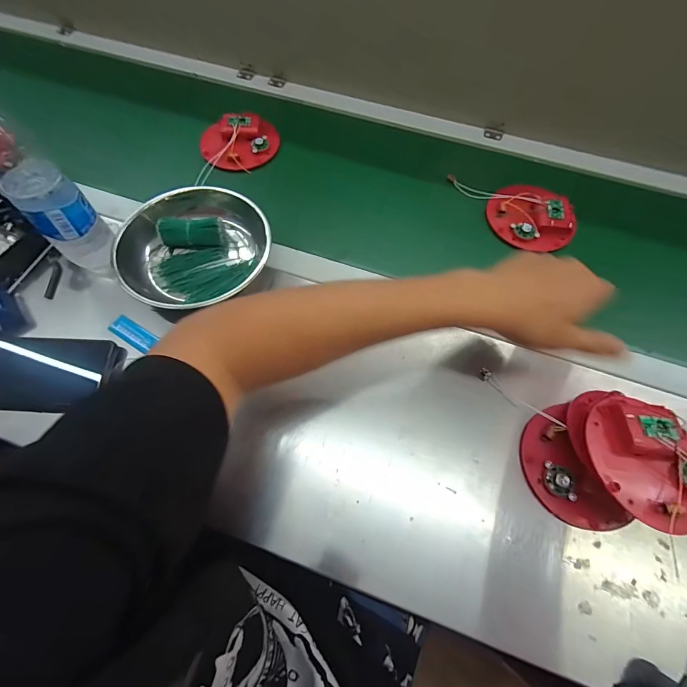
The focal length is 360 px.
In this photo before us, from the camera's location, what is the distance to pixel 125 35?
0.719 m

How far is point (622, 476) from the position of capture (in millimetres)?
325

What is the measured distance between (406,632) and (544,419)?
28.4 centimetres

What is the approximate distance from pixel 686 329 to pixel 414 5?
0.844 m

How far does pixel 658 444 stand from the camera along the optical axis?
0.330m

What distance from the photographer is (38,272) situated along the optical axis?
0.492 metres

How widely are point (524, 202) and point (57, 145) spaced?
0.795m

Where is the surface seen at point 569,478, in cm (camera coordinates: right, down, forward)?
(22.1, 13.2, 35.5)

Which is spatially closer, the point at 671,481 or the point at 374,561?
the point at 671,481

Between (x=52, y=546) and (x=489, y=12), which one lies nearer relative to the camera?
(x=52, y=546)

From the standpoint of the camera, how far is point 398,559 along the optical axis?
55.2cm

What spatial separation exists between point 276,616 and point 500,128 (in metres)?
0.748

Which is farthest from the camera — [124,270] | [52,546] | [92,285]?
[92,285]

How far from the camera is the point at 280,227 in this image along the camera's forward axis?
57.0 cm

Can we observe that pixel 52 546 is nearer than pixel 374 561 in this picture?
Yes

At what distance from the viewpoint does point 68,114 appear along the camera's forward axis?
2.124 ft

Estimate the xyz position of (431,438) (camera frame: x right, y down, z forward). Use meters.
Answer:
(0.140, 0.150, 0.575)

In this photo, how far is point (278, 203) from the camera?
1.850ft

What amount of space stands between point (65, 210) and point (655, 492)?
64.2cm

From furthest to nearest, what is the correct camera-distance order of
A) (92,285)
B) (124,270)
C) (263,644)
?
(92,285) → (124,270) → (263,644)

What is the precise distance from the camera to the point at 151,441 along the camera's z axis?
0.711ft

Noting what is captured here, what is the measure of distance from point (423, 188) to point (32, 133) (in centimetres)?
67.2

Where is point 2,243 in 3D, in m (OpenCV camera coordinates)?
(-0.439, -0.129, 0.466)
